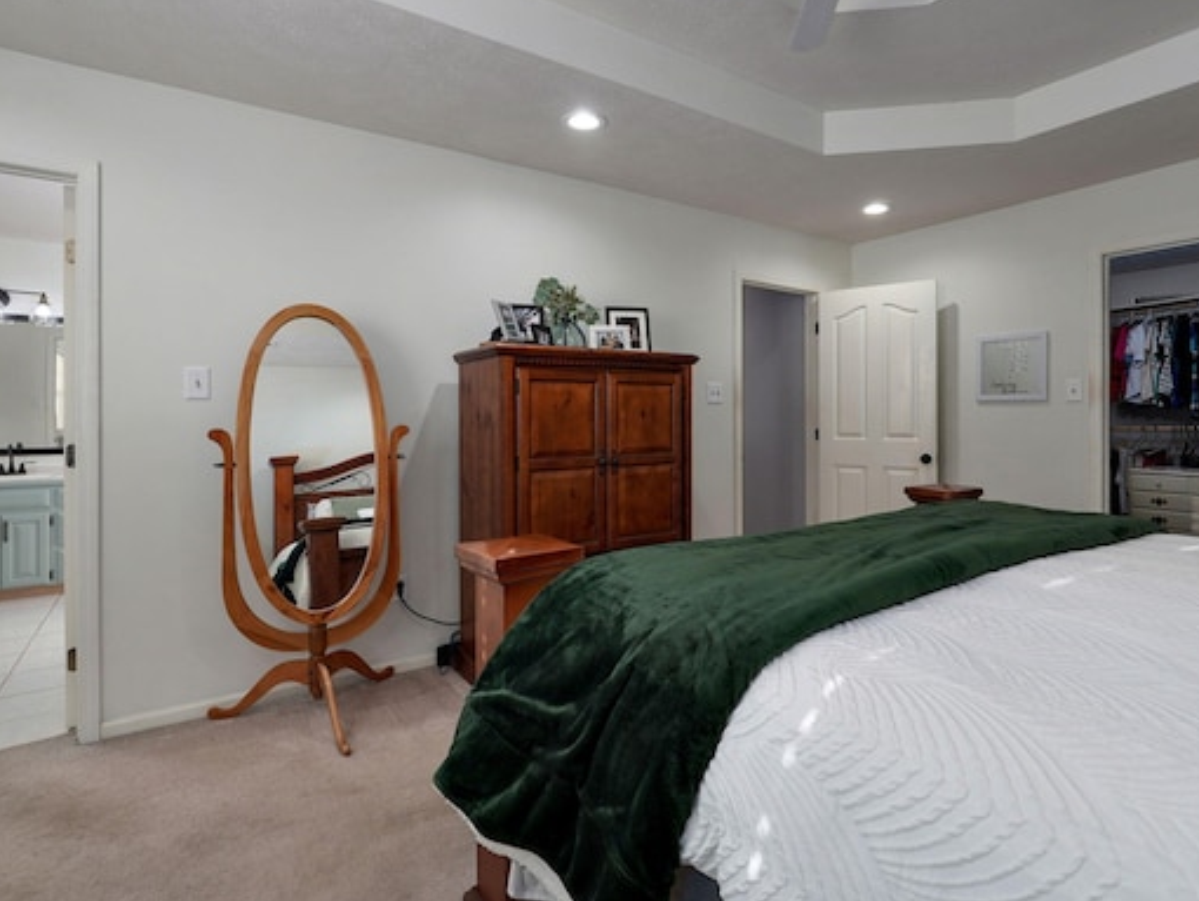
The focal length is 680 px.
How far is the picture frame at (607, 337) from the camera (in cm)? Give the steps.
Edges: (587, 335), (630, 338)
Actual size ≈ 21.6 cm
Size in pixels = √((630 − 587)² + (338 − 335)²) = 43 px
Distance from the camera = focal length × actual size / size in pixels = 680 × 21.6 / 43 = 341.6 cm
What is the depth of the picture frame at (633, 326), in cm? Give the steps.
Edges: (605, 322), (650, 322)
Actual size ≈ 23.8 cm
Size in pixels = 650 − 605 = 45 px
Distance from the camera = focal length × actual size / size in pixels = 680 × 23.8 / 45 = 359.6 cm
